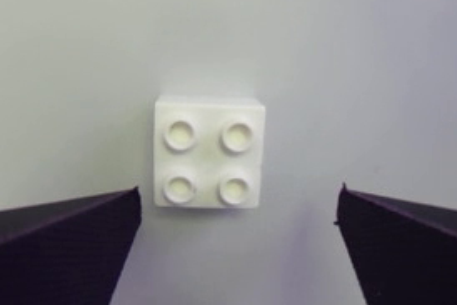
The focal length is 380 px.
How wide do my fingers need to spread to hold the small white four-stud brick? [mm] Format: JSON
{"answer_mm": 35}

